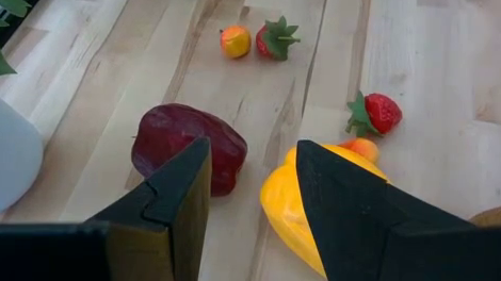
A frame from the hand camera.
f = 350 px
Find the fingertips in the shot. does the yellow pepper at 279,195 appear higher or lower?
lower

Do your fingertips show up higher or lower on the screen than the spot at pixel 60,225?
higher

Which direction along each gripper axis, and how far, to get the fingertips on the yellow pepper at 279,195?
right 0.9 in, then down 2.9 in, then forward 3.1 in

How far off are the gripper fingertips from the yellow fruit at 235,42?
about 8.9 in

